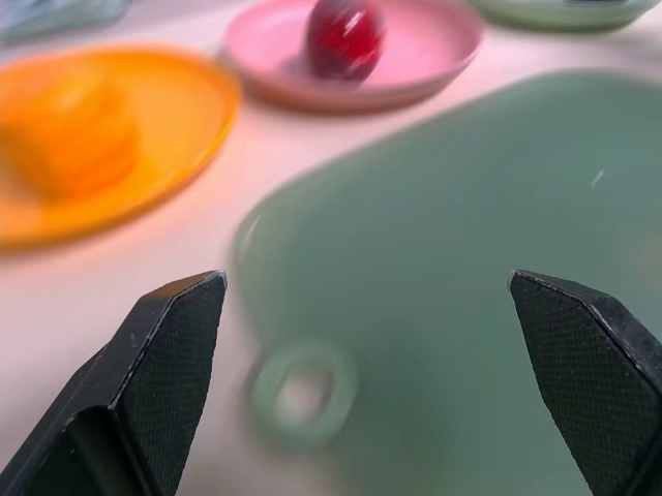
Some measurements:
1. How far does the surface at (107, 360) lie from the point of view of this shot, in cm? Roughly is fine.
6 centimeters
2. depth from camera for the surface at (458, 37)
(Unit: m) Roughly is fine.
0.32 meters
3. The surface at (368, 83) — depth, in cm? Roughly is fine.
30 centimeters
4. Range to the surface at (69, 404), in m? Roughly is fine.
0.06 meters
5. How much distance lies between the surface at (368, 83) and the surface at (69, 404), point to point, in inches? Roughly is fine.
11 inches
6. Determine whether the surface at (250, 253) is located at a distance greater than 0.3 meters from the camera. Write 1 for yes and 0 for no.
0
